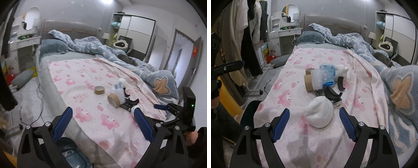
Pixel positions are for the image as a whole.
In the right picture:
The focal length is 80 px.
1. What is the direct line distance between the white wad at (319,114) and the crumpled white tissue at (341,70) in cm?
19 cm
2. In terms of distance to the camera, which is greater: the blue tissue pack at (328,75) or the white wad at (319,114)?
the blue tissue pack
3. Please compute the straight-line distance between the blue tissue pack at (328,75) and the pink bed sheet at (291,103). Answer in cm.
15 cm
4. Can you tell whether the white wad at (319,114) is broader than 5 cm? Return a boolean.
true
